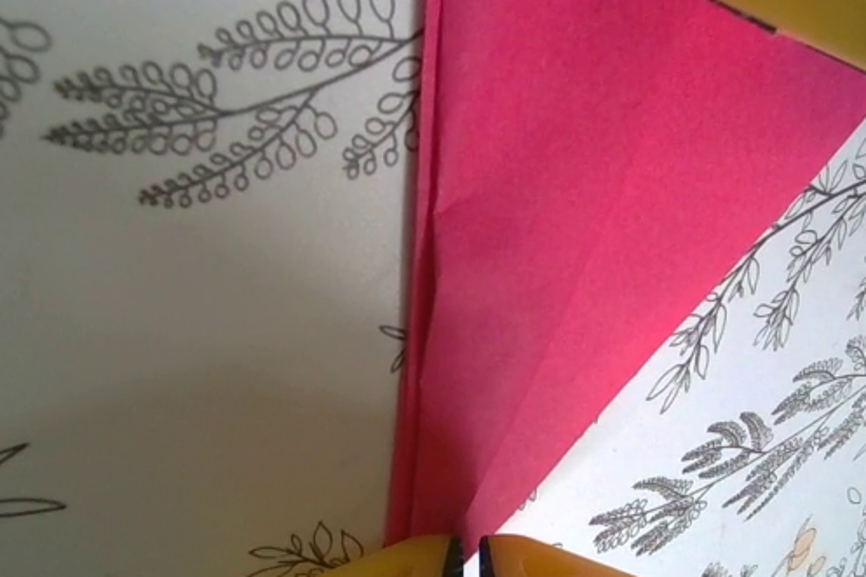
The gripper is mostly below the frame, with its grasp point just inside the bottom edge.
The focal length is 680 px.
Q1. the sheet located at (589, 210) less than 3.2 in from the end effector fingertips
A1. Yes

